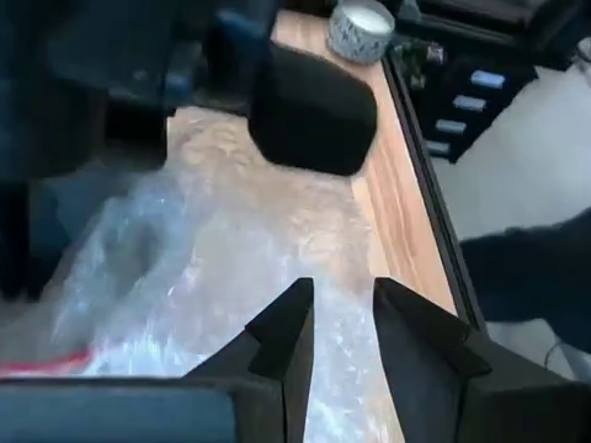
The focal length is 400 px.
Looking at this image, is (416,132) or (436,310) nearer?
(436,310)

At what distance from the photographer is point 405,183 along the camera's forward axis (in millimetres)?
347

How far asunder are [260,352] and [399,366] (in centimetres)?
3.6

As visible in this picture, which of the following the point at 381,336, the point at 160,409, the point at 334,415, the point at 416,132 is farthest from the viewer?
the point at 416,132

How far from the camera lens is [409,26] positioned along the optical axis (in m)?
0.474

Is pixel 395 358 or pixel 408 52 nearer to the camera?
pixel 395 358

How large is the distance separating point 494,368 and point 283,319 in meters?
0.038

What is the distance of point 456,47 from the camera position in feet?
1.637

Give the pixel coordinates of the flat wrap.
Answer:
[219,209]

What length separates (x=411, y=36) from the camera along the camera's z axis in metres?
0.484

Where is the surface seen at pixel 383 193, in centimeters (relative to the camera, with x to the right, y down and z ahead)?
(7.4, -2.3, 33.3)

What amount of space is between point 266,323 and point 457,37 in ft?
1.724

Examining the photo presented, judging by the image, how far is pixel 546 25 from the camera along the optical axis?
0.514 m

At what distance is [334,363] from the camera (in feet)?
0.788

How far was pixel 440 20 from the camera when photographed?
1.633 ft

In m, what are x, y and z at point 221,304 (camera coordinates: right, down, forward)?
(-0.042, 0.047, 0.229)

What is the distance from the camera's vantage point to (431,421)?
0.226 feet
